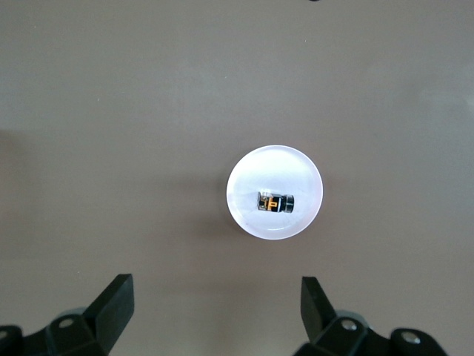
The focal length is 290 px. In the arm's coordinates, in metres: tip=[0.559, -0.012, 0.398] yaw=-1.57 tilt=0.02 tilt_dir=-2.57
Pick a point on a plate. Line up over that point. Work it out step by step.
Plate: at (255, 174)
Going straight down, the gripper lands at: (228, 183)
Offset right in the picture ≈ 0.053 m
Offset up in the picture ≈ 0.014 m
Picture right, in the arm's axes = (cos(yaw), sin(yaw)) = (cos(-1.57), sin(-1.57)) = (0.001, -1.000)
Picture up, in the arm's axes = (-sin(yaw), cos(yaw)) = (1.000, 0.001)
Move = offset right * picture right + offset up * picture up = 0.053 * (0.001, -1.000) + 0.014 * (1.000, 0.001) = (0.014, -0.053) m
Target = tip + move = (0.559, -0.012) + (0.014, -0.053) = (0.573, -0.065) m
Distance to move = sqrt(0.014^2 + (-0.053)^2) = 0.055 m
Already lined up (within 0.02 m)? 0.055 >= 0.02, so no
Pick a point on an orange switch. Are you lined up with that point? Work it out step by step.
Orange switch: at (275, 202)
Going straight down, the gripper lands at: (228, 183)
Offset right in the picture ≈ 0.088 m
Offset up in the picture ≈ -0.035 m
Picture right, in the arm's axes = (cos(yaw), sin(yaw)) = (cos(-1.57), sin(-1.57)) = (0.001, -1.000)
Picture up, in the arm's axes = (-sin(yaw), cos(yaw)) = (1.000, 0.001)
Move = offset right * picture right + offset up * picture up = 0.088 * (0.001, -1.000) + (-0.035) * (1.000, 0.001) = (-0.035, -0.088) m
Target = tip + move = (0.559, -0.012) + (-0.035, -0.088) = (0.524, -0.100) m
Distance to move = sqrt((-0.035)^2 + (-0.088)^2) = 0.095 m
Lined up (within 0.02 m)? 0.095 >= 0.02, so no
